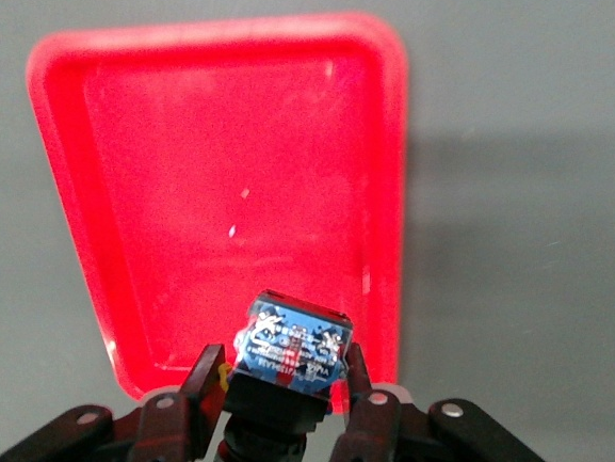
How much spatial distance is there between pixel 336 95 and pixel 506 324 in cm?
25.1

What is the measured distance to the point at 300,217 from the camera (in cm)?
34.5

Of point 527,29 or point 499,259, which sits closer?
point 527,29

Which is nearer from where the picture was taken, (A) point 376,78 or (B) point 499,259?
(A) point 376,78

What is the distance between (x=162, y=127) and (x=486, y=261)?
28.8 centimetres

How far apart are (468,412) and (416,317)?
10.89 inches

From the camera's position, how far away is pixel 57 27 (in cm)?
30.7

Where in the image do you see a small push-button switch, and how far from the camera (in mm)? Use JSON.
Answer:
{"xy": [290, 352], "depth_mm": 134}

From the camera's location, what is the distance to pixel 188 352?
0.417 metres

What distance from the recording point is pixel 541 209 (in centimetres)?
32.4

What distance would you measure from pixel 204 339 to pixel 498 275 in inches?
11.00

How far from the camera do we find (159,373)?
0.426m

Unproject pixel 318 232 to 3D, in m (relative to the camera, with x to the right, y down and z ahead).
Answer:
(0.009, 0.001, 0.349)

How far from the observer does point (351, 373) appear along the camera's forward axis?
0.135m

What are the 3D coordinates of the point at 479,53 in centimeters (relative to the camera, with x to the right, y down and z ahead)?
(12.0, -12.4, 28.6)

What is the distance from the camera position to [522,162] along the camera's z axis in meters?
0.312

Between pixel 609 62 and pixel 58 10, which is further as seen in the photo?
pixel 58 10

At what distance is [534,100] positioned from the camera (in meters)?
0.294
